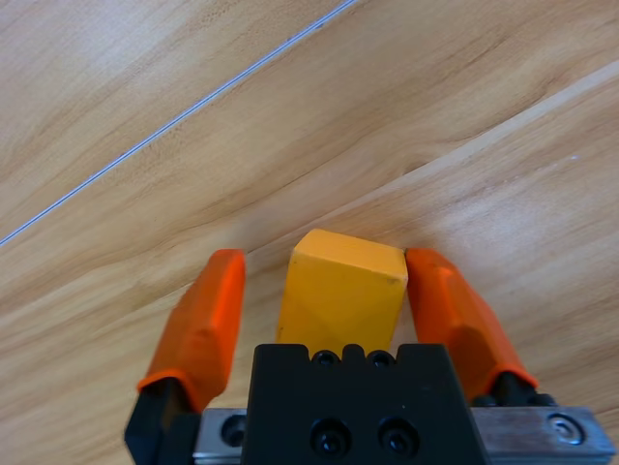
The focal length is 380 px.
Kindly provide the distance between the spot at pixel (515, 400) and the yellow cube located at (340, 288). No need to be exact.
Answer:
57 mm
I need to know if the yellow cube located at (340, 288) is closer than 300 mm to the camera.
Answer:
yes
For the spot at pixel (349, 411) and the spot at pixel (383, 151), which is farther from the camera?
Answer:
the spot at pixel (383, 151)
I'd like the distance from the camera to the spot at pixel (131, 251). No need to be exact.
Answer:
184 mm
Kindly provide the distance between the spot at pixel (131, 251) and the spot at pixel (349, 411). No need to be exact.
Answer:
151 mm
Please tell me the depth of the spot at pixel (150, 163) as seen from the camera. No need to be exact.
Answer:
171 mm
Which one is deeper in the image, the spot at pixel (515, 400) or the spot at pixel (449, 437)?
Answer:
the spot at pixel (515, 400)
